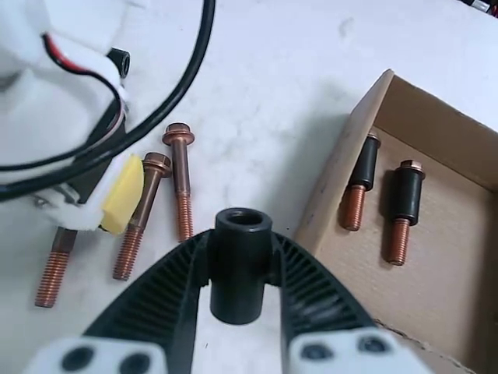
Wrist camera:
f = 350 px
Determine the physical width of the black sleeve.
Around 0.022 m
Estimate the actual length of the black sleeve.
Around 0.042 m
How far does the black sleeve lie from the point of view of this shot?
Around 0.121 m
